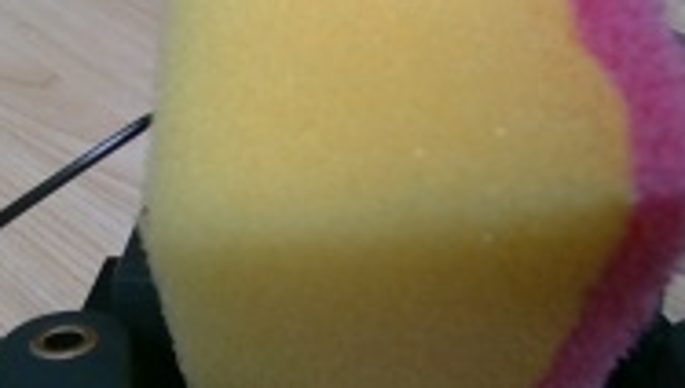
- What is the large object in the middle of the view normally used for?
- It is normally used for scrubbing and cleaning things such as dishes.
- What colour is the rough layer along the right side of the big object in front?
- Pink
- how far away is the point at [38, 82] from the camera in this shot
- 27.7 cm
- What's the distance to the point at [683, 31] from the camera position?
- 29.1 cm
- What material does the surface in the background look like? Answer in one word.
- Wood
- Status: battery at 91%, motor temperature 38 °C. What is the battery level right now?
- The battery level is 91%.
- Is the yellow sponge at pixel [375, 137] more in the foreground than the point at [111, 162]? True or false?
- True
